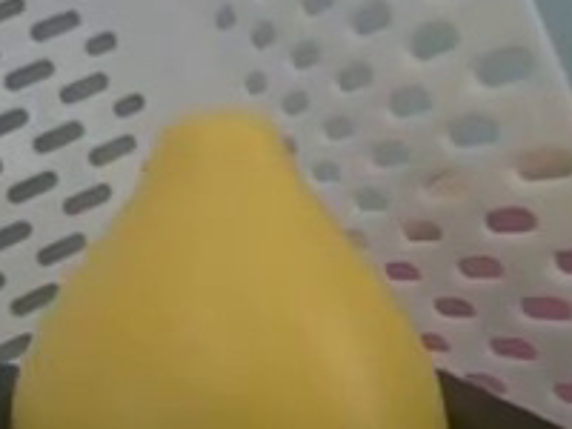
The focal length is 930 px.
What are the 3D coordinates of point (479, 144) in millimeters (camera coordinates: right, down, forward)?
(22, -8, 119)

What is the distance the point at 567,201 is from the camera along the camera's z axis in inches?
4.41

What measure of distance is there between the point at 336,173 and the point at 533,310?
0.035m

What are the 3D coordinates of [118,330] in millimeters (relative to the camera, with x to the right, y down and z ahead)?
(-16, 11, 87)

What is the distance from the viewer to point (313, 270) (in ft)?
0.296

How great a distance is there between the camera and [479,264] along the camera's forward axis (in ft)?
0.420

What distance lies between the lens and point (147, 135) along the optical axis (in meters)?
0.154

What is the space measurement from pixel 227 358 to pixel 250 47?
0.236 feet

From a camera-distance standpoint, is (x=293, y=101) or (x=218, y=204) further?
(x=293, y=101)

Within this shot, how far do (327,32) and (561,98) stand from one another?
0.115ft

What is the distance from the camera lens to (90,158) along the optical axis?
0.494ft

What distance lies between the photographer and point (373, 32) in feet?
0.403

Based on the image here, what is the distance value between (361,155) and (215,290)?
54 mm

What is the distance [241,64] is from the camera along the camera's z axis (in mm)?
149

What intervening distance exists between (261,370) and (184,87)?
8.1 cm

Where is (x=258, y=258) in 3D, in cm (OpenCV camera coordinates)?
(-0.3, 0.4, 8.9)

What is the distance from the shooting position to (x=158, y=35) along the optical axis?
0.155 m

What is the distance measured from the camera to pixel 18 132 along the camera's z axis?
14.6 centimetres

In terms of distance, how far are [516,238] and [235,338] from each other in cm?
4.9

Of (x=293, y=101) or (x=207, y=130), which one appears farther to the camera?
(x=293, y=101)
